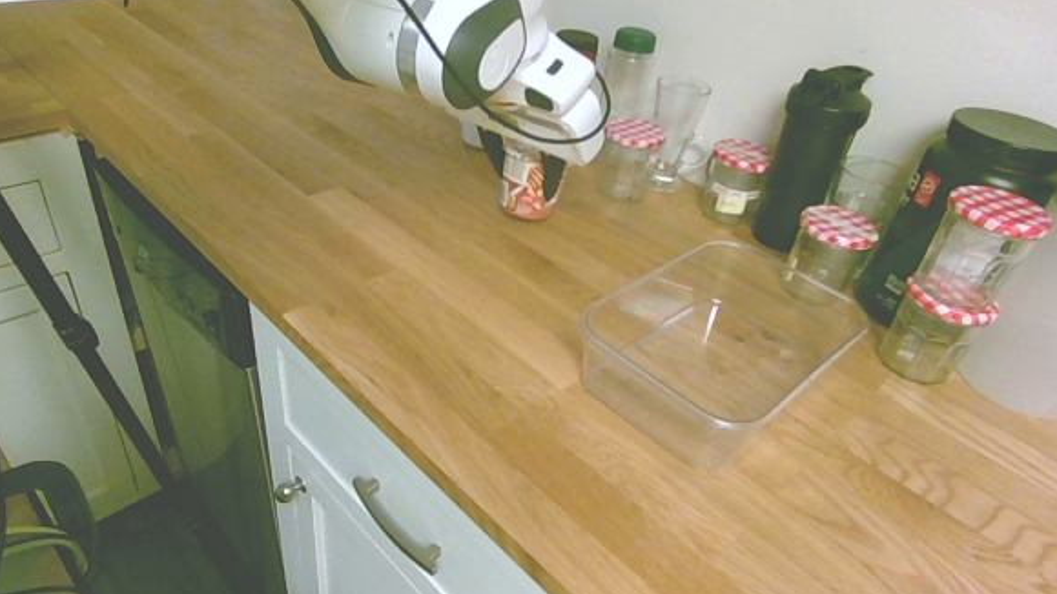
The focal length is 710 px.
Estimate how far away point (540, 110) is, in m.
0.708
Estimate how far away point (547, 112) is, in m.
0.696
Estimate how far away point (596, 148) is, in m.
0.745
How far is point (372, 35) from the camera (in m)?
0.599
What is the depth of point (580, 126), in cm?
70.6
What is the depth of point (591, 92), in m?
0.711
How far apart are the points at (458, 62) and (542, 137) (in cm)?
20.1
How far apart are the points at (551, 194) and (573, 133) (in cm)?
13.8
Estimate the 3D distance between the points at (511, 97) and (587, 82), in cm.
7.5
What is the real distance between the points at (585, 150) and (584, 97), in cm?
5.2
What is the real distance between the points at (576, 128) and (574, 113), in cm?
1.4
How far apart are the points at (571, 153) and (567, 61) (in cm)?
9.6
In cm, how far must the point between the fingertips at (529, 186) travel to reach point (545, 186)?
4.6
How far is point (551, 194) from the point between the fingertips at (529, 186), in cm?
4.7
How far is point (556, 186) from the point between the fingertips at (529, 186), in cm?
4.7
